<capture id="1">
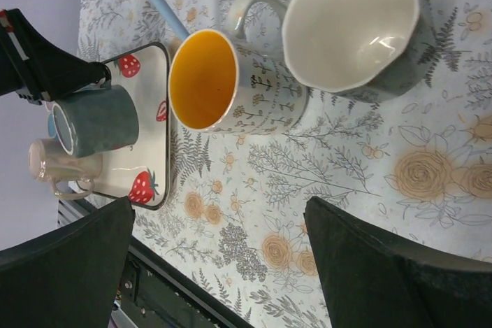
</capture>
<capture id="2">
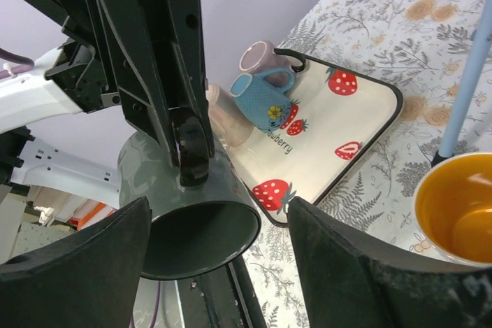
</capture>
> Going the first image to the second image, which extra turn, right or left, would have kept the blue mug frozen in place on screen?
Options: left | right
right
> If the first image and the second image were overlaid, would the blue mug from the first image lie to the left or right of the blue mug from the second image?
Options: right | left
left
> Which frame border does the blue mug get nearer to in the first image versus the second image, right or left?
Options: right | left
left
